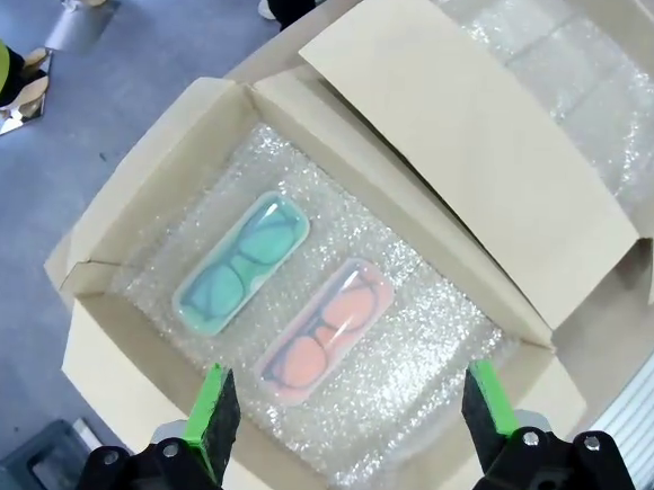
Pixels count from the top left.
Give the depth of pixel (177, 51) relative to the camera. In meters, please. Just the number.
1.309
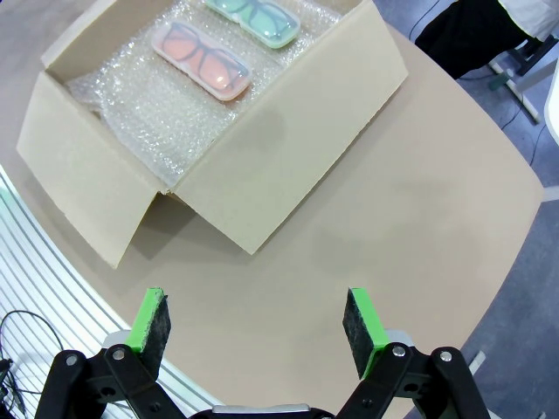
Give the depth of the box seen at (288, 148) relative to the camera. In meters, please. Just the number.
0.345
